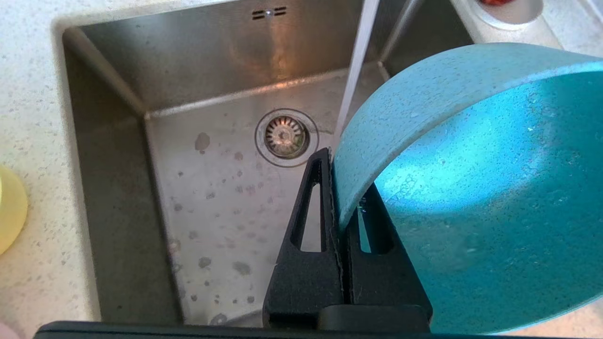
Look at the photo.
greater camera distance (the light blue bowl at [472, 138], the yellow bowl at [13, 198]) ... yellow bowl
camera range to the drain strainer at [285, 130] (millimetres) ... 600
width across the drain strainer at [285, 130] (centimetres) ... 12.1
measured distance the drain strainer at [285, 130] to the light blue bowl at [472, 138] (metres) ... 0.476
